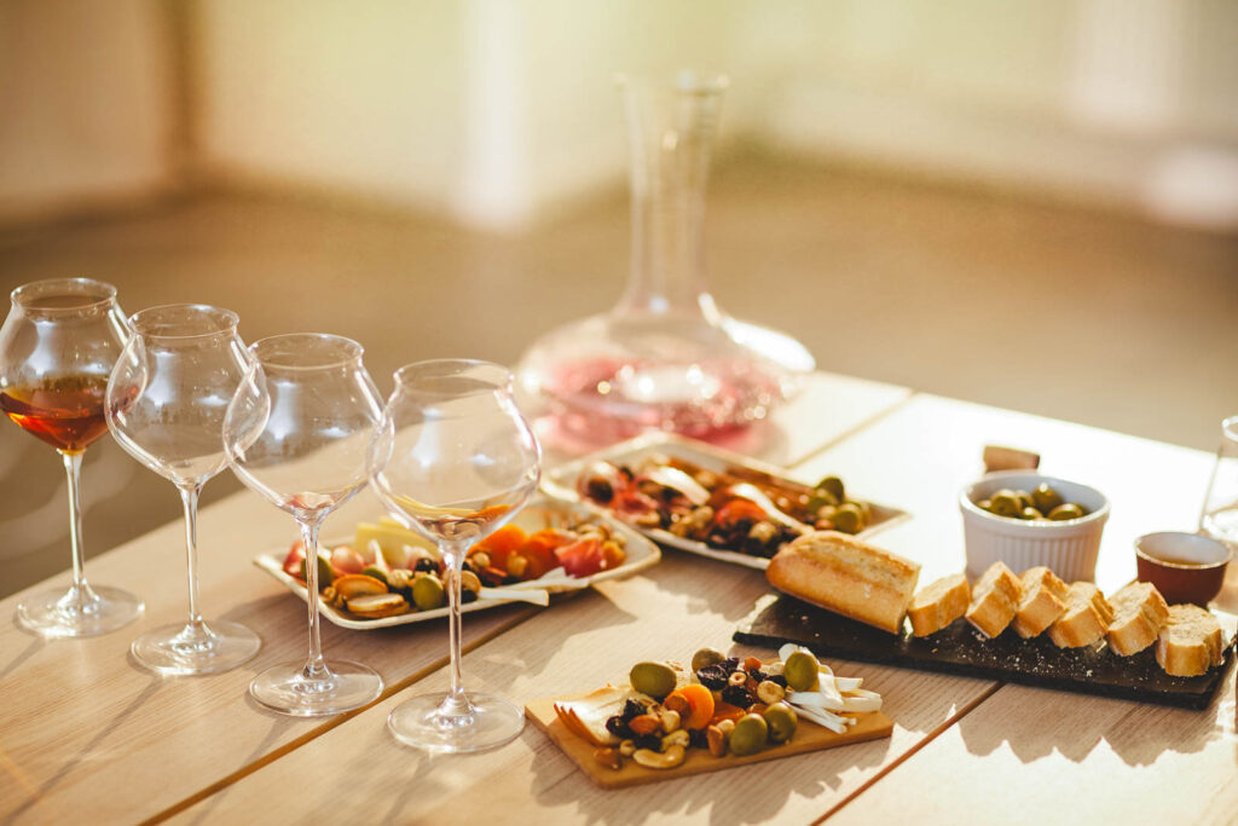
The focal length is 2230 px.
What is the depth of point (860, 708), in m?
1.27
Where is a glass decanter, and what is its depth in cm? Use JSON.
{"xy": [663, 302], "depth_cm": 175.7}
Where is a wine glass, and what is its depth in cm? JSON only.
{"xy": [456, 506], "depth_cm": 119.4}
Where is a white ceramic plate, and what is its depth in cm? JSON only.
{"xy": [503, 594], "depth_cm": 139.5}
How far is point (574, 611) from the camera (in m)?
1.41
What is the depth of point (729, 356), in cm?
177.4
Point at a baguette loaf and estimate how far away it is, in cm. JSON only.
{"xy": [845, 577], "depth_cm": 138.7}
